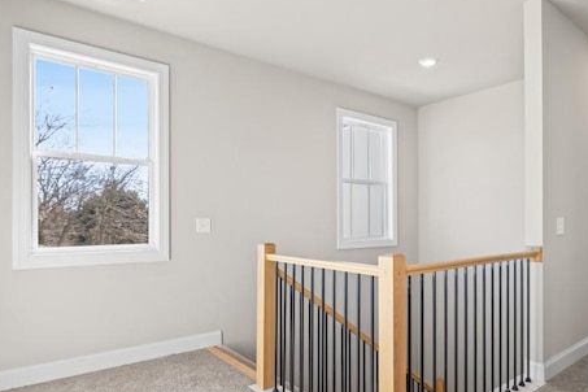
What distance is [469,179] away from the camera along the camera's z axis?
4763 millimetres

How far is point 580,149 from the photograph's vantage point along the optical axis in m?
3.06

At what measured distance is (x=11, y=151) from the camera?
2739 mm

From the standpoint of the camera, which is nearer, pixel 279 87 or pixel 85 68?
pixel 85 68

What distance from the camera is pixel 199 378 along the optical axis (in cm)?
270

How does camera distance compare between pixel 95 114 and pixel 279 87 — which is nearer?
pixel 95 114

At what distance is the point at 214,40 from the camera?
353cm

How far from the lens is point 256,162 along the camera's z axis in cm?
381

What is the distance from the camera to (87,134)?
3.09 metres

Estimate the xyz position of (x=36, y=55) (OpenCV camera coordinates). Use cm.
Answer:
(-170, -93, 294)

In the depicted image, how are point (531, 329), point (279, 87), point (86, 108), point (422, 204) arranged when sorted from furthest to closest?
1. point (422, 204)
2. point (279, 87)
3. point (86, 108)
4. point (531, 329)

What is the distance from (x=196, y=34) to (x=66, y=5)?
873mm

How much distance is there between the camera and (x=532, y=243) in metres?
2.63

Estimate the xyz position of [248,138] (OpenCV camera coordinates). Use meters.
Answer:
(-0.40, -0.51, 3.78)

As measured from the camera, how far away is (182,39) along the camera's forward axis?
3492 mm

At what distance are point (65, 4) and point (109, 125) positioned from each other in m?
0.81

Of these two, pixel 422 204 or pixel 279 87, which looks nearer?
pixel 279 87

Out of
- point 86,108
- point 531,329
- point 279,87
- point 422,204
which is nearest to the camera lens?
point 531,329

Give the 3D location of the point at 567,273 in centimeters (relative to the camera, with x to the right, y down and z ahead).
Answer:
(201, 57, 284)

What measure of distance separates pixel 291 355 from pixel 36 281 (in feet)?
5.68

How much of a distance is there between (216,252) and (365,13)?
2204 mm

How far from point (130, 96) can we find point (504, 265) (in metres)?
3.34

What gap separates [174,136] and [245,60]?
3.38 feet
